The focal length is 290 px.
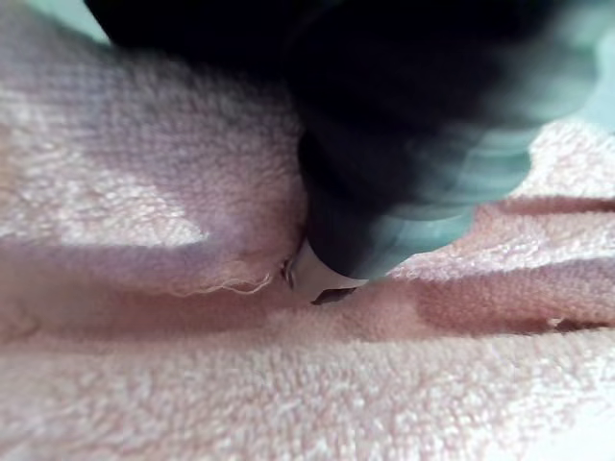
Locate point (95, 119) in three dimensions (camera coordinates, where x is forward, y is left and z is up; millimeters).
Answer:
(87, 66, 35)

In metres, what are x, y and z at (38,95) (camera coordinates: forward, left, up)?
(0.098, 0.094, 0.048)

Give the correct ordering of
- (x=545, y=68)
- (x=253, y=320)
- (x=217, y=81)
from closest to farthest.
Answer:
(x=545, y=68) → (x=217, y=81) → (x=253, y=320)

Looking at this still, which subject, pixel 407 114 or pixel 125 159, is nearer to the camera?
pixel 407 114

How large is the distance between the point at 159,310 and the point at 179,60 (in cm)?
8.7

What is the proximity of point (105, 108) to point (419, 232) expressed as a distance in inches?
3.80

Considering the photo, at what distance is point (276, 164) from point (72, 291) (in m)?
0.119

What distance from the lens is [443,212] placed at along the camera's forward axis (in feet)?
0.229

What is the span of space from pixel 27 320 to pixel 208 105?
5.63 inches

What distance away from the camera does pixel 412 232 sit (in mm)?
72

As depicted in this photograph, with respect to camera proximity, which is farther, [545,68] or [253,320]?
[253,320]

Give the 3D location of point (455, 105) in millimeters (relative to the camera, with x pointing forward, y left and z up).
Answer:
(50, -24, 23)

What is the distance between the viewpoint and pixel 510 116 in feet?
0.165

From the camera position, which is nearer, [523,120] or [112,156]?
[523,120]

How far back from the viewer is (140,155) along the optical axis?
0.293ft

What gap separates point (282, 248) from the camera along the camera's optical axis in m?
0.098

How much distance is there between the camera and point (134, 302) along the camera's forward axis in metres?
0.124

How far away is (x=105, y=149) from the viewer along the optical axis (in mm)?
91

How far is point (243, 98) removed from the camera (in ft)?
0.280

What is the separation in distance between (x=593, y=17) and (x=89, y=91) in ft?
0.378

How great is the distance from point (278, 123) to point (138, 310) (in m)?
0.097

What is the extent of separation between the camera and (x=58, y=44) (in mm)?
92

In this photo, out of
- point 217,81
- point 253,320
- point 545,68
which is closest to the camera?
point 545,68
